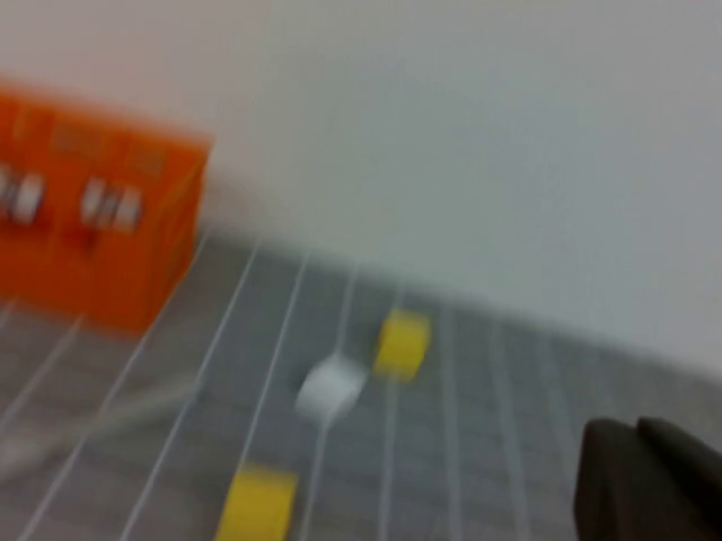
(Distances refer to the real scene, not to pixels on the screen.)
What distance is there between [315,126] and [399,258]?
0.153m

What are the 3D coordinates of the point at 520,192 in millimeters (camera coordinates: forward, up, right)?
(604, 77, 151)

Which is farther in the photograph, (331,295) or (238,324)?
(331,295)

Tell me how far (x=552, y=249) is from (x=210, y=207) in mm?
325

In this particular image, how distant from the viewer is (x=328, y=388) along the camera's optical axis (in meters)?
0.477

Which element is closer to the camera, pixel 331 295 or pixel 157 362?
pixel 157 362

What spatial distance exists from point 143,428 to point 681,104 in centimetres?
47.5

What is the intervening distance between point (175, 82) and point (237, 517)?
0.381 metres

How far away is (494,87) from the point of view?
557 mm

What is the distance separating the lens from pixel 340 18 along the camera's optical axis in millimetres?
542

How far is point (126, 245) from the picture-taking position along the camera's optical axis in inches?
17.76

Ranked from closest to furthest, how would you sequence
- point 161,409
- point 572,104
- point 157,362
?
point 161,409
point 157,362
point 572,104

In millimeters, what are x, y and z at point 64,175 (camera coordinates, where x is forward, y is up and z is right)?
(532, 80, -223)

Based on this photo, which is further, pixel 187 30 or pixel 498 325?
pixel 498 325

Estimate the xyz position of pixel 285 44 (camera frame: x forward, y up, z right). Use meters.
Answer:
(0.558, 0.192, -0.053)

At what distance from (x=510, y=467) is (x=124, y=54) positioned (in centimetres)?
45.6

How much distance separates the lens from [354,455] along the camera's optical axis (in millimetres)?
464

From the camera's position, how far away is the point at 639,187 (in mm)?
590

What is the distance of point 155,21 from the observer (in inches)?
22.04

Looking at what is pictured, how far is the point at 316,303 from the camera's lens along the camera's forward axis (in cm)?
59.7

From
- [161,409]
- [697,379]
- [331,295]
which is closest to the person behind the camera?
[161,409]

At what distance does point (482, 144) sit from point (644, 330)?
25.7 centimetres

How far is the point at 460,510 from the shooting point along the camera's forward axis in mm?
452
